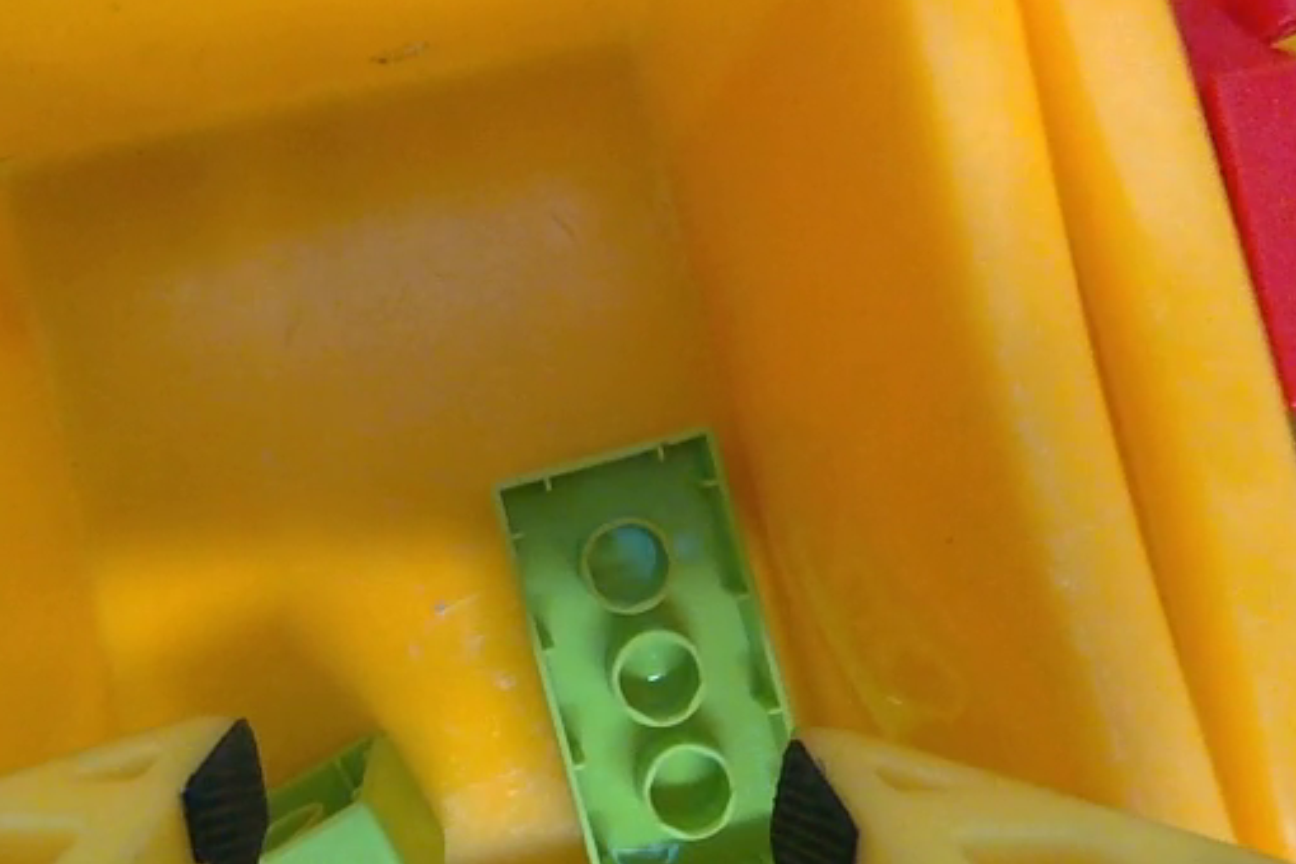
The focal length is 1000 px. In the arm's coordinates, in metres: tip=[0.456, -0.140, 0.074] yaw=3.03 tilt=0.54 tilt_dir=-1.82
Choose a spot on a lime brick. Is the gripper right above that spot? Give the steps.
Lime brick: at (641, 692)
Where the gripper would land: (484, 671)
Offset right in the picture ≈ 0.021 m
Offset up in the picture ≈ -0.001 m
Picture right, in the arm's axes = (cos(yaw), sin(yaw)) = (cos(3.03), sin(3.03)) = (-0.994, 0.111)
Picture up, in the arm's axes = (-sin(yaw), cos(yaw)) = (-0.111, -0.994)
Move = offset right · picture right + offset up · picture up = 0.021 · (-0.994, 0.111) + (-0.001) · (-0.111, -0.994) = (-0.021, 0.003) m
Target = tip + move = (0.456, -0.140) + (-0.021, 0.003) = (0.435, -0.137) m
Length of the move = √((-0.021)² + 0.003²) = 0.021 m
Lined up (within 0.02 m)? 0.021 ≥ 0.02, so no
